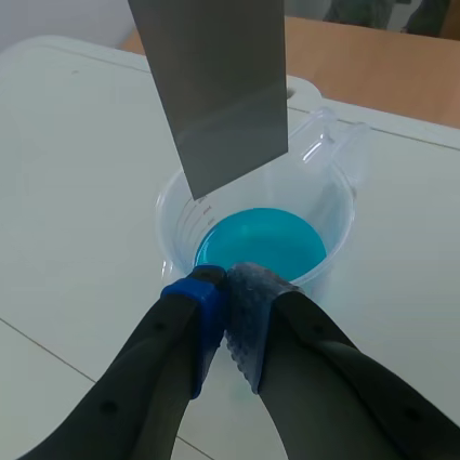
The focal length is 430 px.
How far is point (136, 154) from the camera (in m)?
0.35
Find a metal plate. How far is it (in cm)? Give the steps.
Pixel: (217, 88)
Opposite edges: (160, 100), (284, 59)
Apparent size = √((284 - 160)² + (100 - 59)²) = 131 px
True size ≈ 4.4 cm
Depth = focal length × true size / apparent size = 430 × 4.4 / 131 = 14.4 cm
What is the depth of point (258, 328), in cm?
10.0
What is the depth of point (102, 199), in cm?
33.9
